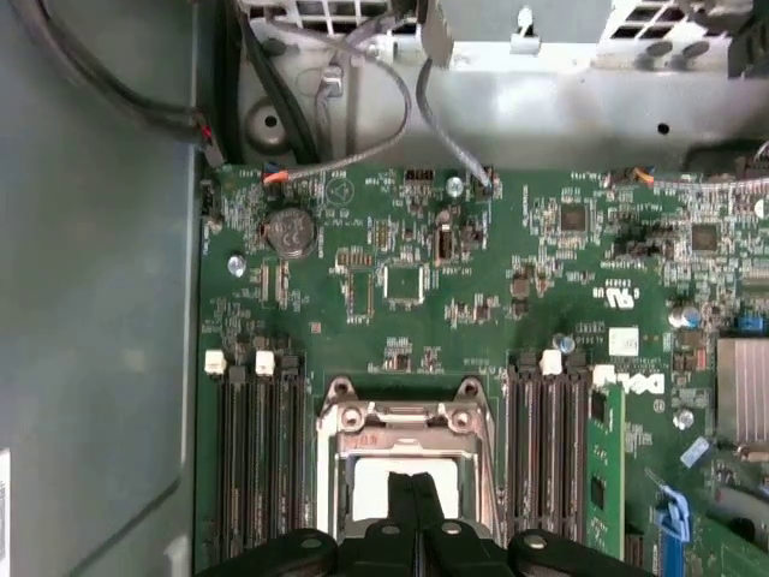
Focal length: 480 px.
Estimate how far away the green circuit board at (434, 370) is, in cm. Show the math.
Actual size: about 21.9 cm
Edge pixels: (200, 368), (715, 373)
Apparent size = sqrt((715 - 200)^2 + (373 - 368)^2) = 515 px
Distance from the camera = focal length * actual size / apparent size = 480 * 21.9 / 515 = 20.4 cm
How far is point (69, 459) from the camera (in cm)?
12.6
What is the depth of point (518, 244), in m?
0.207
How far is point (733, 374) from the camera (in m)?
0.194
